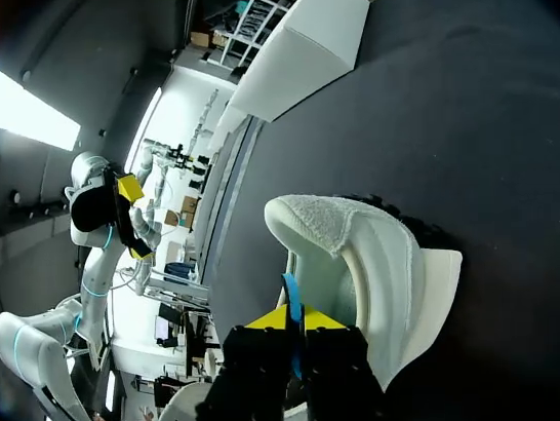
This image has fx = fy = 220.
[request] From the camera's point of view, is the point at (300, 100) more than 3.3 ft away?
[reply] no
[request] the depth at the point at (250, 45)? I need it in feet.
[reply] 10 ft
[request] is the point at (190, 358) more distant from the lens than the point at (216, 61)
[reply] no
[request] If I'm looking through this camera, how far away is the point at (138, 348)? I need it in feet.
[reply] 12 ft
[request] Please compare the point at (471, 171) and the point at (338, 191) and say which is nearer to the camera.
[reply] the point at (471, 171)
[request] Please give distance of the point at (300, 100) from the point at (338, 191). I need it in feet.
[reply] 1 ft
